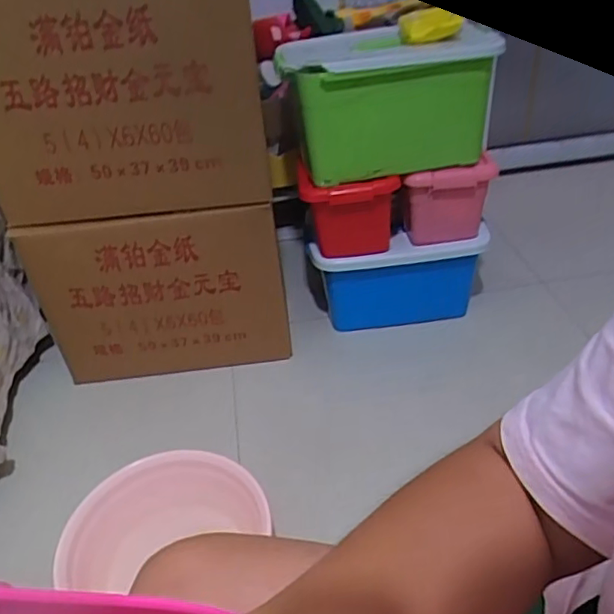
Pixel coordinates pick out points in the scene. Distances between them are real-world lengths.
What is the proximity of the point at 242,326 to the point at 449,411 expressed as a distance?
0.587 meters

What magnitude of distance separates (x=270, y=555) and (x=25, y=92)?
93.9cm

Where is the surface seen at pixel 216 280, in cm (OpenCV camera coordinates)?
(-18.4, -5.4, 119.5)

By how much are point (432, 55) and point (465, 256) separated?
1.483ft

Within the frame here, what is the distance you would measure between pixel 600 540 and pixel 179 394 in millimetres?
1179

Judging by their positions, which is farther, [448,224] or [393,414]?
[393,414]

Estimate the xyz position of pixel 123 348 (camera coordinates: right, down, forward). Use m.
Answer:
(-0.411, 0.093, 1.324)

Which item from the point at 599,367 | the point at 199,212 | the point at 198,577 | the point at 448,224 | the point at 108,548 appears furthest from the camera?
the point at 448,224

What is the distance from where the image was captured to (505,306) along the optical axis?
150.1 cm

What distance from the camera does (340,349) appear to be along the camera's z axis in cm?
141.2

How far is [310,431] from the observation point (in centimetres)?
143.0

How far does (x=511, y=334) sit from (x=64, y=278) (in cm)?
107.4

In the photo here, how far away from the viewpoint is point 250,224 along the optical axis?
1165mm

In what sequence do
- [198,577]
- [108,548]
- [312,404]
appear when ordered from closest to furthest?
[198,577] → [108,548] → [312,404]

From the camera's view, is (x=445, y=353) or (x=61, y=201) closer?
(x=61, y=201)

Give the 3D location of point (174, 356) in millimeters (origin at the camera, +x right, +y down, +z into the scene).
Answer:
(-299, 113, 1336)

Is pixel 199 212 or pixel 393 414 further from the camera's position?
pixel 393 414

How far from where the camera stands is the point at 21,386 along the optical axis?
1323 mm

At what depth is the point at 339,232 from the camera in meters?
1.223

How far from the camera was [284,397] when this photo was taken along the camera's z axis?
1406 mm

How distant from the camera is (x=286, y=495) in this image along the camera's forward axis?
143.3 cm

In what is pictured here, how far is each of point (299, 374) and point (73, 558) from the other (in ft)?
1.994

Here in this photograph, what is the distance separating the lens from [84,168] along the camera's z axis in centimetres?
109.7
